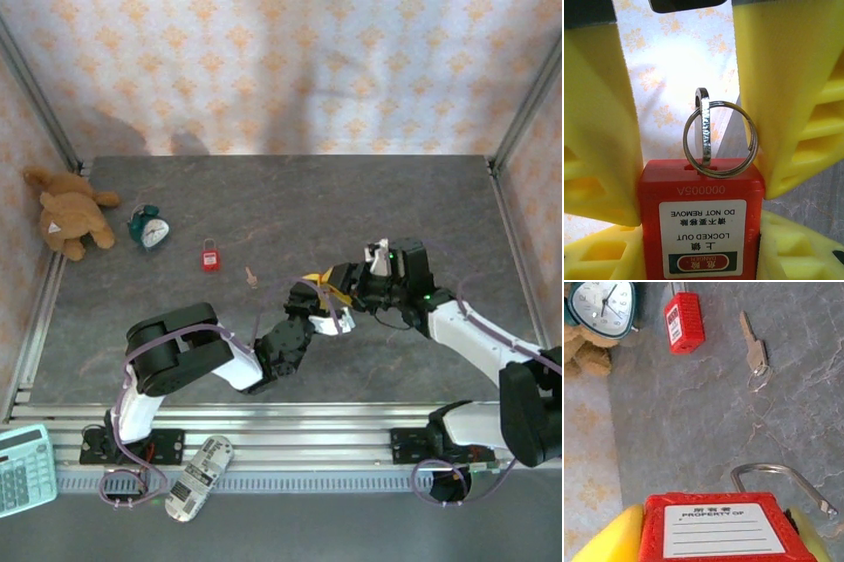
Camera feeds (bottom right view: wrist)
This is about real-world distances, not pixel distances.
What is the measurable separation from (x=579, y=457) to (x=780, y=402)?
0.558 m

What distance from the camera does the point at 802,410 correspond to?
10.15 inches

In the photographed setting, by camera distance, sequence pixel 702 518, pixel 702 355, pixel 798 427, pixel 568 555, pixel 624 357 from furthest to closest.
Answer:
pixel 568 555 > pixel 624 357 > pixel 702 355 > pixel 798 427 > pixel 702 518

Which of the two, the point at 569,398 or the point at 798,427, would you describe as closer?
the point at 798,427

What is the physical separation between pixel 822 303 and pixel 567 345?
0.474m

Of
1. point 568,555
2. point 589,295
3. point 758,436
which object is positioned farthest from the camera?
point 568,555

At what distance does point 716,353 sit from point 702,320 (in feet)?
0.129

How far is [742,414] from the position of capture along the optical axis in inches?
12.78

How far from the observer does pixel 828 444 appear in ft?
0.785

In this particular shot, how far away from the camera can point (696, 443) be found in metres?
0.406

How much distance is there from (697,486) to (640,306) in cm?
24.5

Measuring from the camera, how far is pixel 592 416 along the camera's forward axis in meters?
0.769

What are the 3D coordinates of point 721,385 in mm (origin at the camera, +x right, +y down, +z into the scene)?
(16, -31, 350)

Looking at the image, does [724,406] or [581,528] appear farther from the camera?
[581,528]

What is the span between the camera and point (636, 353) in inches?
21.65

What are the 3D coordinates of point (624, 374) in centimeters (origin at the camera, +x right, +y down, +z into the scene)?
(-11.8, -7.1, 61.6)

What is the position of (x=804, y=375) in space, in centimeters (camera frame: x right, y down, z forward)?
(6.3, -2.9, 25.3)

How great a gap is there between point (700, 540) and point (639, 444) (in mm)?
501

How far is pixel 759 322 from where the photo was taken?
29.1 cm

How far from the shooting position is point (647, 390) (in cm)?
52.9

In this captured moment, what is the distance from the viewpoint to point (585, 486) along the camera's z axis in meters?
0.755

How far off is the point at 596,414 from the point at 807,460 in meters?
0.581

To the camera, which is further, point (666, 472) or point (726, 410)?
point (666, 472)
